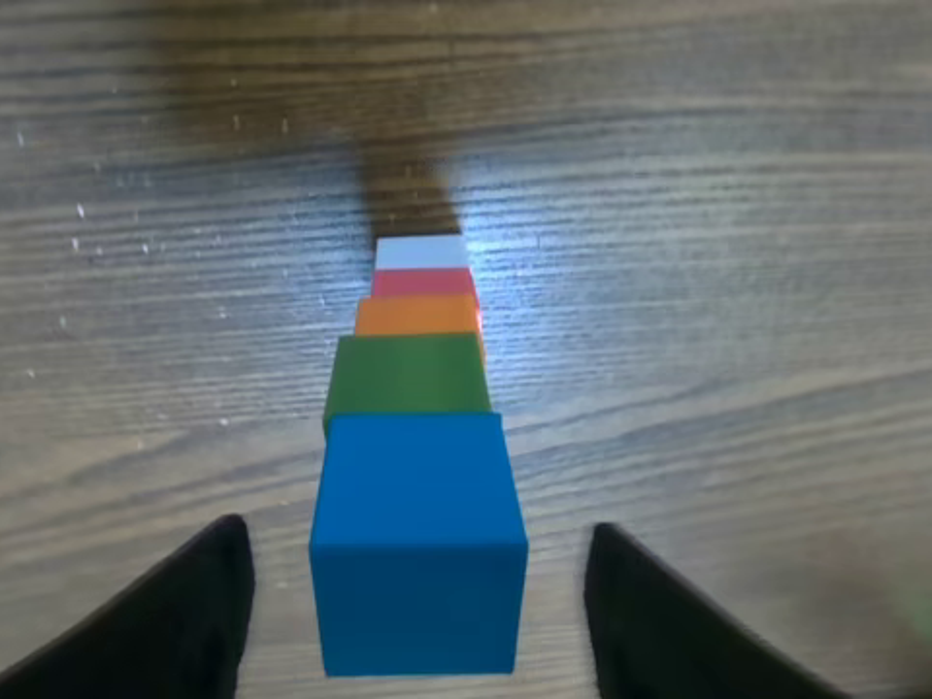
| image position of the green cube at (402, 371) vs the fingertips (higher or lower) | higher |
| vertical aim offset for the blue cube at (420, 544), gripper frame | up 1.9 cm |
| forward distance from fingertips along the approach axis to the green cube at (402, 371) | 2.0 cm |
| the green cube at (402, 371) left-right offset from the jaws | left 0.3 cm |
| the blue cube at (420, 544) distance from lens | 7.5 cm |
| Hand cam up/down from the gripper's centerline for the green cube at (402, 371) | up |
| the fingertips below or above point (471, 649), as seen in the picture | above |
